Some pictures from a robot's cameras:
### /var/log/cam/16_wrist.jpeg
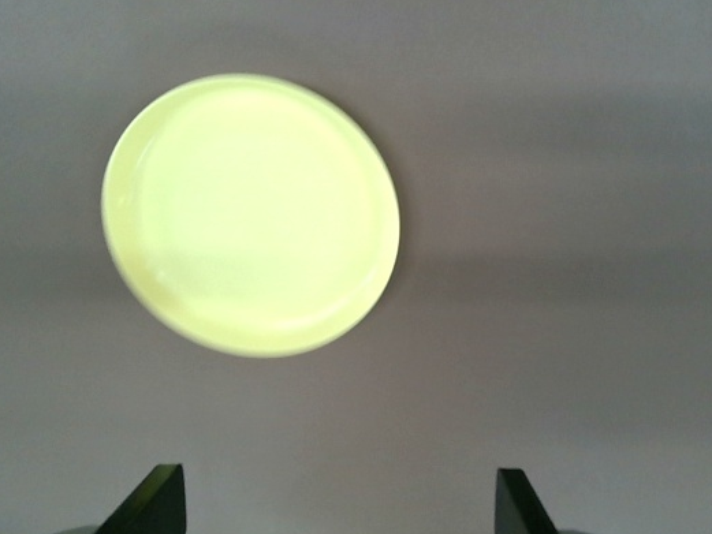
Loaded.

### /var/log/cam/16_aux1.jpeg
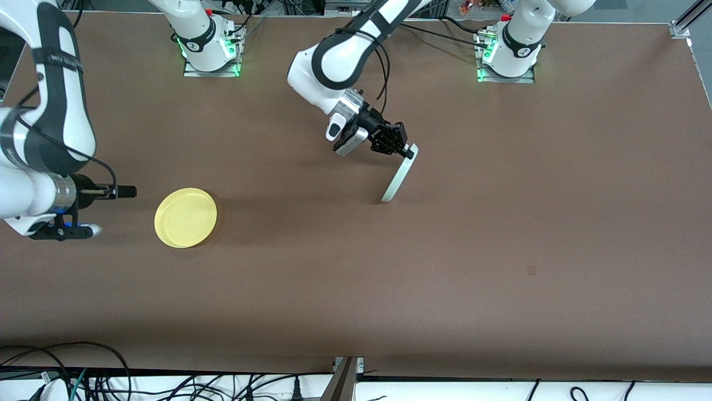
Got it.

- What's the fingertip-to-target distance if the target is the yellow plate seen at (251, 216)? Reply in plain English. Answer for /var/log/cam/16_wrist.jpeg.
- I estimate 222 millimeters.
